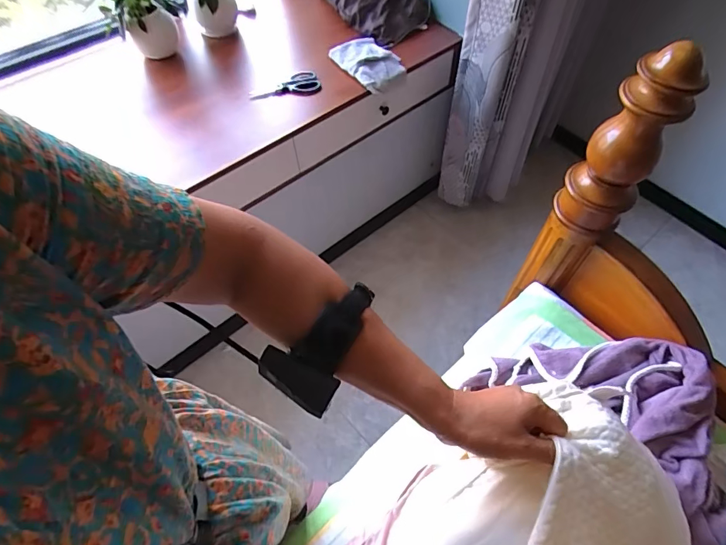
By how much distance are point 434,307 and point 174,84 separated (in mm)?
1057

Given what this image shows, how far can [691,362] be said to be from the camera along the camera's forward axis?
0.687m

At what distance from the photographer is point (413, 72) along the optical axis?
130.5 centimetres

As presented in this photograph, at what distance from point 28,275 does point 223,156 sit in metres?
1.049

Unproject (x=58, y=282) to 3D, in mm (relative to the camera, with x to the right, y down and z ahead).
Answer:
(-159, 6, 240)

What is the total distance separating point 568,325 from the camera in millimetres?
821

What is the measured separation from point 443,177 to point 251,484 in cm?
141.8

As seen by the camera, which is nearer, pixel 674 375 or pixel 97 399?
pixel 97 399

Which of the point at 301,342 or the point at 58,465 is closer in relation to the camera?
the point at 58,465

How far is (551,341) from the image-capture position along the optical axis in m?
0.808

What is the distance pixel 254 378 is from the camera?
1431 mm

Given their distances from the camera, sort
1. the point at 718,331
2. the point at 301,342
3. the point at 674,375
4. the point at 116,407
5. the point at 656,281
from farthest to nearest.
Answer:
the point at 718,331 > the point at 656,281 > the point at 674,375 > the point at 301,342 > the point at 116,407

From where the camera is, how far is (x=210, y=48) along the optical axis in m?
1.314

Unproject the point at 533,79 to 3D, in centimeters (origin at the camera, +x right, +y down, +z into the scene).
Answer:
(55.0, -61.3, 136.1)

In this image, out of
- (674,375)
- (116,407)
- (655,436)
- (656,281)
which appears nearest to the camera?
(116,407)

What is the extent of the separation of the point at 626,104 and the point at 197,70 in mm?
1180

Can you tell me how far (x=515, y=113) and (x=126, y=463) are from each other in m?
1.515

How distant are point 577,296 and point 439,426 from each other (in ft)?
2.126

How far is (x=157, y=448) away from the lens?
0.278 metres

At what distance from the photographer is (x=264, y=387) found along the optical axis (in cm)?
142.2

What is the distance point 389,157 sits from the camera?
1501 millimetres

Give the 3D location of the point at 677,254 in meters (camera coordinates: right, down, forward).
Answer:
(1.300, -0.073, 1.678)

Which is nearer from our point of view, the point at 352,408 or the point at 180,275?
the point at 180,275
